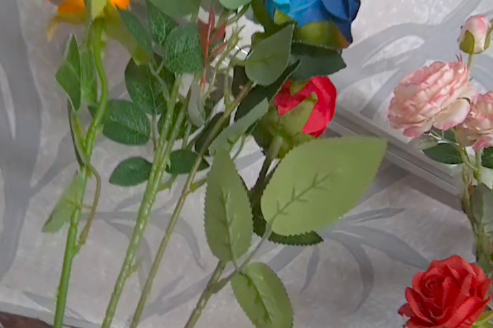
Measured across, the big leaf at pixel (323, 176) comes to 46 millimetres.
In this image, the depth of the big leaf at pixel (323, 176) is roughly 241 millimetres.
